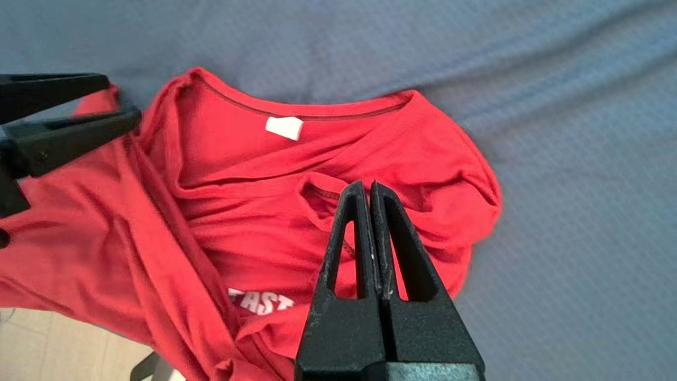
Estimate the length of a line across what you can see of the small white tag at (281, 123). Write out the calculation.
Actual span ~ 2.8 cm
Edges: (267, 119), (300, 130)
Span in the image = sqrt((300 - 267)**2 + (130 - 119)**2) = 35 px
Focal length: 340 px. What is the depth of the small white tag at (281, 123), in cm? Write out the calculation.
Depth = focal length * actual span / span in the image = 340 * 2.8 / 35 = 27.2 cm
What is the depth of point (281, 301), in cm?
27.2
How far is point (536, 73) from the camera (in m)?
0.253
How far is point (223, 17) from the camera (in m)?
0.299
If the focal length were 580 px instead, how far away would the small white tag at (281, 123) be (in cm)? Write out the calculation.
Depth = focal length * actual span / span in the image = 580 * 2.8 / 35 = 46.4 cm
